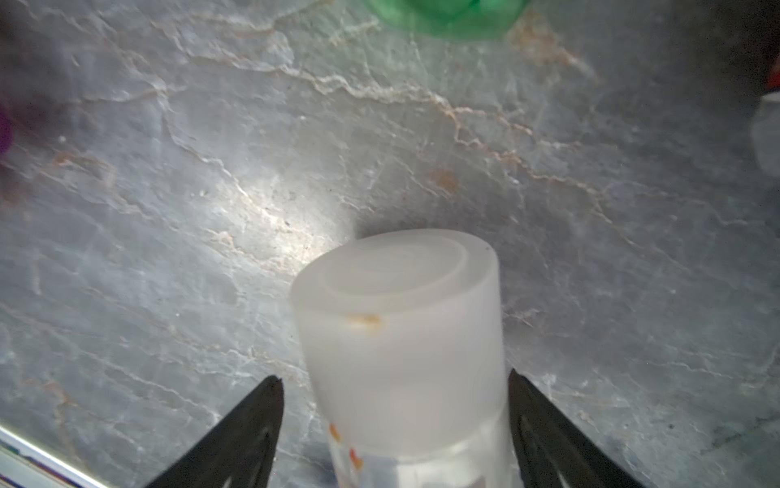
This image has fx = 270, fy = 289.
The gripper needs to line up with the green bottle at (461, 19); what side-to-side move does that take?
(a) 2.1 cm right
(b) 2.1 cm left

(a)

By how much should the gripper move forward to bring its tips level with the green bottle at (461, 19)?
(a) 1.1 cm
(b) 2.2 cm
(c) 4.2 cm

(c)

